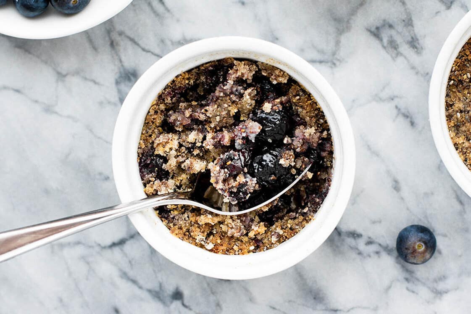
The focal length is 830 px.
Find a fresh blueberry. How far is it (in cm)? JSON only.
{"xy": [416, 244], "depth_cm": 34.0}
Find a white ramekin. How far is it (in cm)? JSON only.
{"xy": [135, 186], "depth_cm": 31.2}
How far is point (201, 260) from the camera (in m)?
0.31
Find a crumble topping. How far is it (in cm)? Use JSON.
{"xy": [236, 154], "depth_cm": 30.8}
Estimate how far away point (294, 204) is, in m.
0.32
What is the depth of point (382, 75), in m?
0.34
